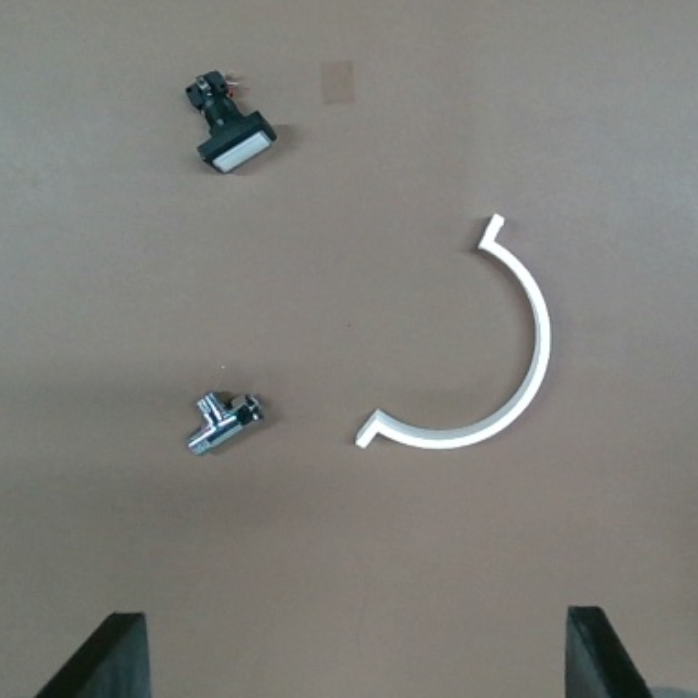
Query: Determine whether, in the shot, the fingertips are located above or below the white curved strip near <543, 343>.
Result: below
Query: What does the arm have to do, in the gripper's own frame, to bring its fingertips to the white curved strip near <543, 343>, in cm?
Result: 10.9 to the right, 4.2 up, 35.5 forward
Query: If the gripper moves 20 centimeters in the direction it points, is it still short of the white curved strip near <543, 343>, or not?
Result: yes
